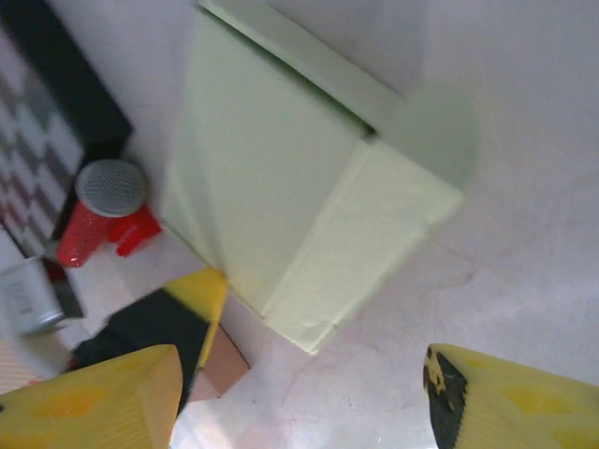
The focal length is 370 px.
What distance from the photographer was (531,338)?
0.593 ft

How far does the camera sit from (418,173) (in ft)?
0.453

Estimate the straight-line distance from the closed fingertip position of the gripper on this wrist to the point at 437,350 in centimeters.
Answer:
3.3

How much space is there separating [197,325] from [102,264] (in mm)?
332

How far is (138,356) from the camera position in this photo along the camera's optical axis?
8.3 centimetres

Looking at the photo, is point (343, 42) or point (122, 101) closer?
point (343, 42)

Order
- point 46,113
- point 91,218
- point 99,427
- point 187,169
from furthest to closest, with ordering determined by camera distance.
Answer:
point 91,218, point 46,113, point 187,169, point 99,427

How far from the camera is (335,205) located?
0.161 meters

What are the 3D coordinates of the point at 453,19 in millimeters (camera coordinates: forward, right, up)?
(145, 63, 82)

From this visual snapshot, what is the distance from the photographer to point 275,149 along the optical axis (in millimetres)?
168

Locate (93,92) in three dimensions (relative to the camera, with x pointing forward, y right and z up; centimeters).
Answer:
(29.5, -16.3, 10.8)

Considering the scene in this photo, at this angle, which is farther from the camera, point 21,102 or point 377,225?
point 21,102

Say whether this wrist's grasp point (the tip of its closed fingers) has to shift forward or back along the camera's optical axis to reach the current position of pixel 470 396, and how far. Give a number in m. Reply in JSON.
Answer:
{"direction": "back", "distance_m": 0.024}

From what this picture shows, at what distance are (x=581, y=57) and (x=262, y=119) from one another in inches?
4.80

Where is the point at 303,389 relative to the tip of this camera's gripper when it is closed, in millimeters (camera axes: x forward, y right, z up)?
(227, 6, -108)

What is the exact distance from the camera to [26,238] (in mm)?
476

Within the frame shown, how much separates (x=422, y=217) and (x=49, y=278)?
0.215 metres

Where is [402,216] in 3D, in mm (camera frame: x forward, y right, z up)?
(148, 43, 4)

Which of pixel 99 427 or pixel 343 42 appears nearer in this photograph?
pixel 99 427

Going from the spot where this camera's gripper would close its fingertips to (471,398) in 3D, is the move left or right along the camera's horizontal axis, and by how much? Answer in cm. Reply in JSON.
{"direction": "right", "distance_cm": 3.2}

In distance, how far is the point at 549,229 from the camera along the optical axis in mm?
156

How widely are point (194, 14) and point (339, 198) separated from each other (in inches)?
6.00

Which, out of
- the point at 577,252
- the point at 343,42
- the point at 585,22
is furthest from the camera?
the point at 343,42

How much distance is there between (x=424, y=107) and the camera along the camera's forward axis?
0.164 m

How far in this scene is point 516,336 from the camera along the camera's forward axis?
185mm

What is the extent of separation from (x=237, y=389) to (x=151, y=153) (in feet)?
0.854

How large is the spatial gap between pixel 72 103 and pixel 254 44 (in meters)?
0.198
